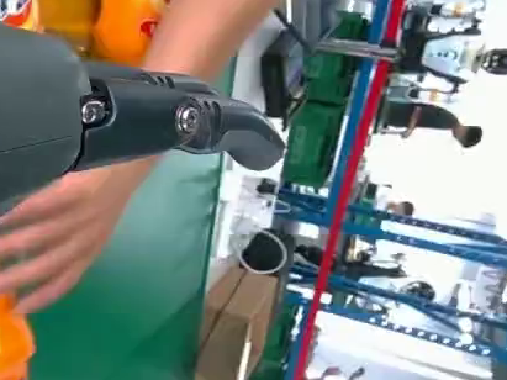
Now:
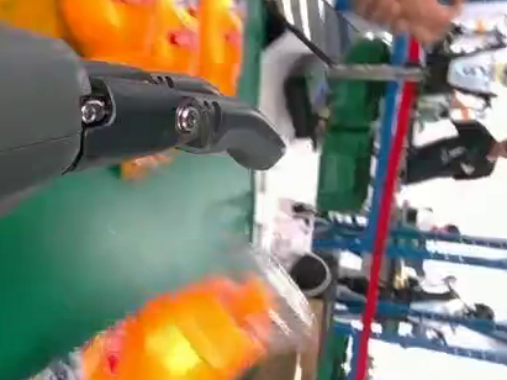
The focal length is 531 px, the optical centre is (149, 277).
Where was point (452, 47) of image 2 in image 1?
[429, 26]
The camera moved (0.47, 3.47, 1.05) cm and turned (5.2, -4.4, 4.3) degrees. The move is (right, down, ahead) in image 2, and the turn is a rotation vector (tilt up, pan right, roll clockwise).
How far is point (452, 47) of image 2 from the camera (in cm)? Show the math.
Same point in image 1: (429, 26)
Lens distortion: small
Corrected for the turn = (429, 26) rotated by (-5.2, 4.4, -4.3) degrees = (452, 52)
Disparity in y = 52 - 47 = 5 px, too small to triangulate
Estimated depth ≈ 338.4 cm
